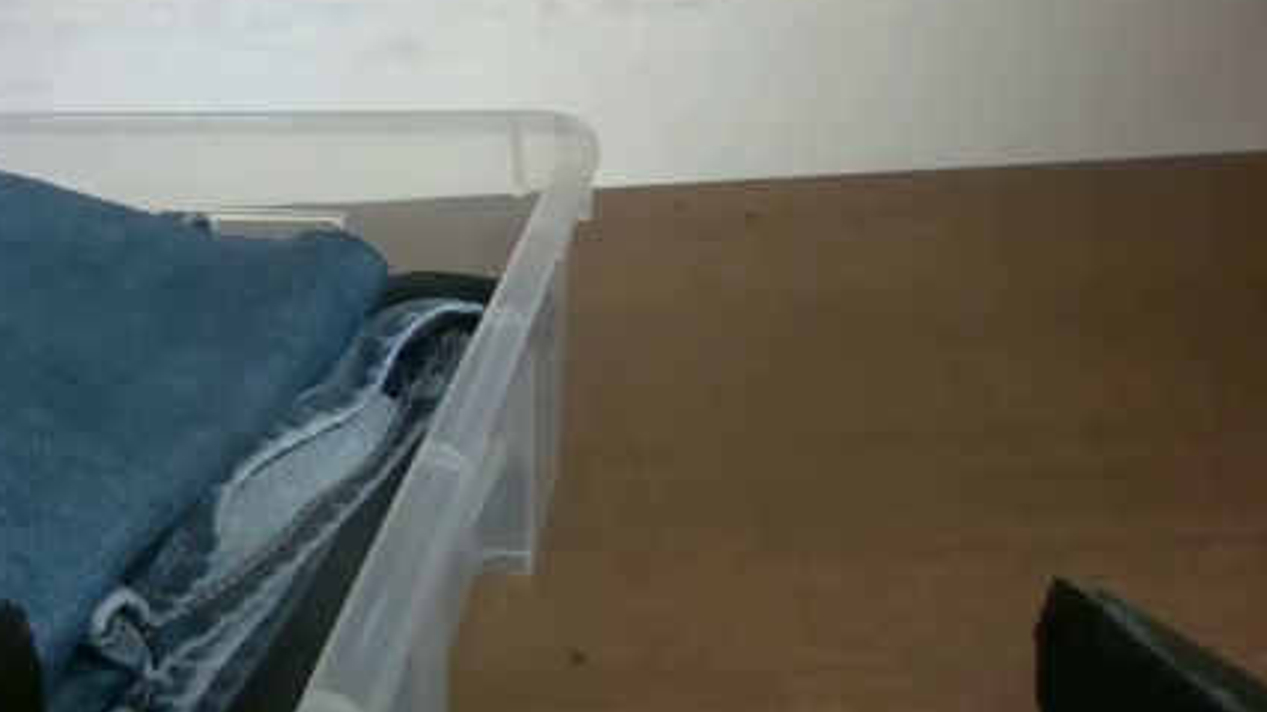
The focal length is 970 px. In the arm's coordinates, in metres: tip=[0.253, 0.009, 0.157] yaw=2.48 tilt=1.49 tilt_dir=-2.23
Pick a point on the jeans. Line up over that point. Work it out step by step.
Jeans: at (192, 615)
Spot straight below the gripper: below the picture
Error right in the picture ≈ -0.071 m
Error up in the picture ≈ 0.080 m
Picture right, in the arm's axes = (cos(yaw), sin(yaw)) = (cos(2.48), sin(2.48)) = (-0.789, 0.614)
Picture up, in the arm's axes = (-sin(yaw), cos(yaw)) = (-0.614, -0.789)
Move = error right × picture right + error up × picture up = -0.071 × (-0.789, 0.614) + 0.080 × (-0.614, -0.789) = (0.007, -0.107) m
Goal = tip + move = (0.253, 0.009) + (0.007, -0.107) = (0.260, -0.098) m
Length of the move = √(0.007² + (-0.107)²) = 0.107 m
Lined up before moving (within 0.02 m)? 0.107 ≥ 0.02, so no
